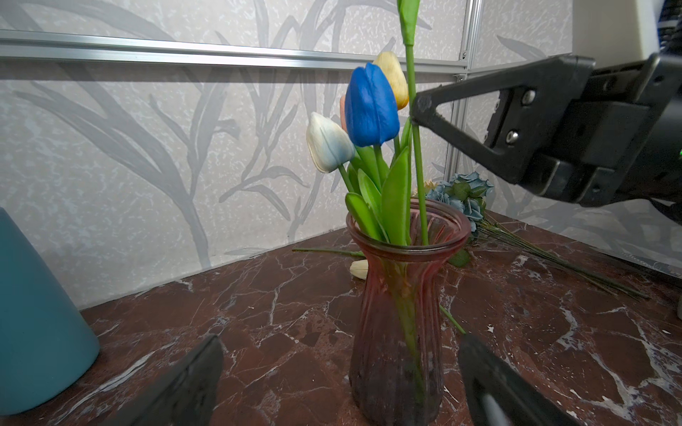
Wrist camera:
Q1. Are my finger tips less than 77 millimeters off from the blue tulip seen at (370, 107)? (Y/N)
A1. N

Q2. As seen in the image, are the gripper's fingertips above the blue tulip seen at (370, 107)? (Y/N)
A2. N

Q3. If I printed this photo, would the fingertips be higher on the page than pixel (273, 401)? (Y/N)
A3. Y

